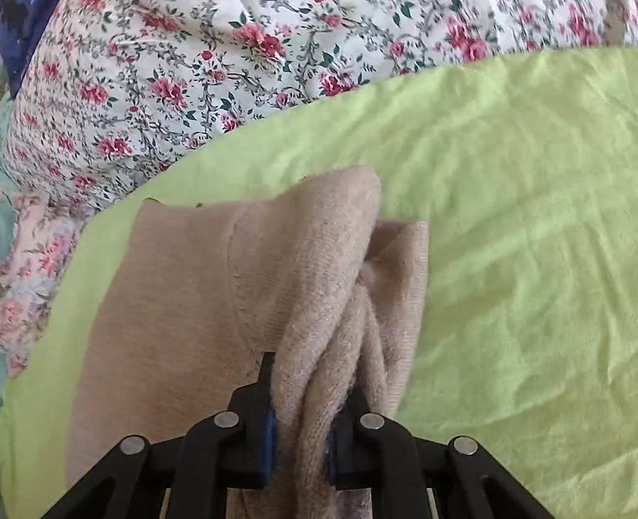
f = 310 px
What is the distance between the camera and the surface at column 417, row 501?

approx. 4.8 cm

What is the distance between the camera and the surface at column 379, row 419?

approx. 7.6 cm

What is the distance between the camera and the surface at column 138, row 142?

approx. 38.4 cm

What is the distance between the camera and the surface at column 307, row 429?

approx. 7.9 cm

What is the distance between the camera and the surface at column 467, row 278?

approx. 13.6 cm

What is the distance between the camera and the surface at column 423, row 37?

approx. 22.9 cm

